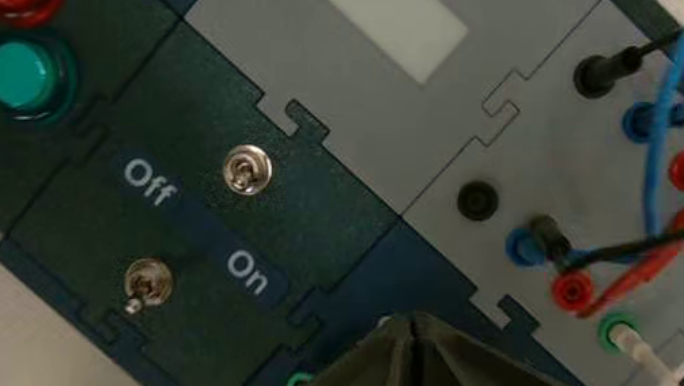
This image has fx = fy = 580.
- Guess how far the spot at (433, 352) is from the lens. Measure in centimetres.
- Approximately 11.0 cm
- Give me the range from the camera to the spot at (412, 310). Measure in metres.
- Approximately 0.202 m
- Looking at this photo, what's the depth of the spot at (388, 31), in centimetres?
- Approximately 19.7 cm
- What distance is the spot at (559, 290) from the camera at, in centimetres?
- Approximately 19.4 cm
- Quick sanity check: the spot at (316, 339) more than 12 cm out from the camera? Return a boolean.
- True
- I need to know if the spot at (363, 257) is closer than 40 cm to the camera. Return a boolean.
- True
